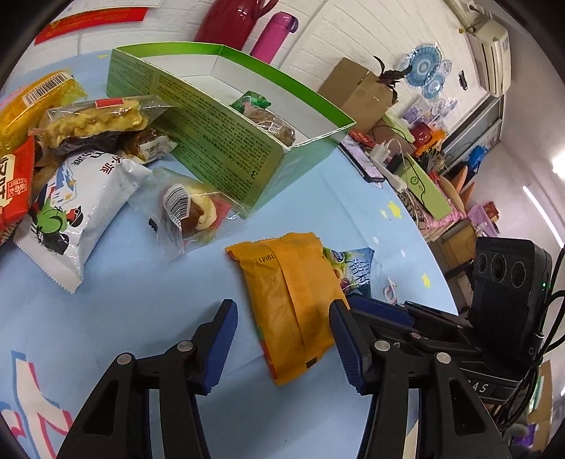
**Estimate depth: the surface at column 187, row 250. [cm] Answer in a sentence.**
I'd estimate 13.0 cm.

**Determine the additional camera distance of the surface at column 223, row 281 over the surface at column 99, row 206. [cm] Answer in a sentence.**
That's about 4.6 cm.

**Please report the distance between the lens and the surface at column 221, row 381. [cm] Tell me briefly.**
Maybe 10.1 cm.

